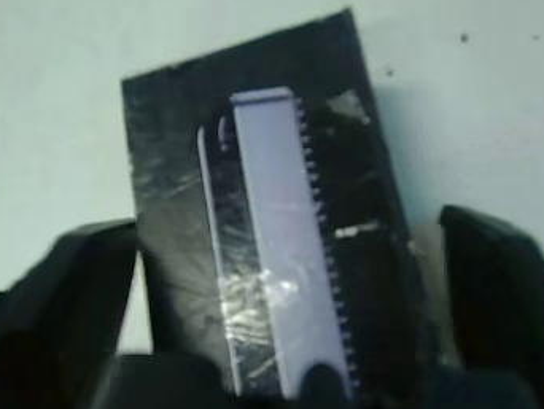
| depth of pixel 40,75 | 14.2cm |
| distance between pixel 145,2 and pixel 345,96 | 7.8cm |
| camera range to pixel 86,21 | 14.6cm |
